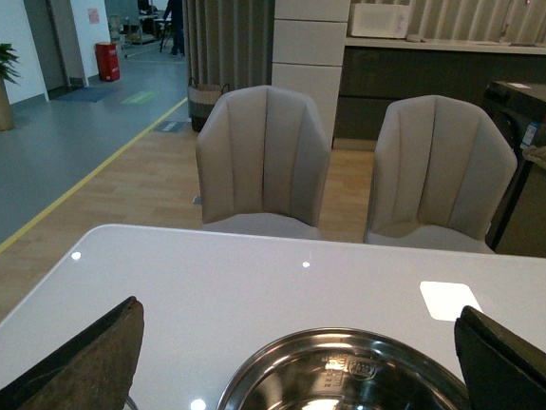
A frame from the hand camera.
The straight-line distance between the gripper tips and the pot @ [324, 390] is 13.2 inches.
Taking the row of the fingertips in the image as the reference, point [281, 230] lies above it.
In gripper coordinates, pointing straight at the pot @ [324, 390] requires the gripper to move down.
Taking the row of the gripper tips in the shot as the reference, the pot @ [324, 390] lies below it.
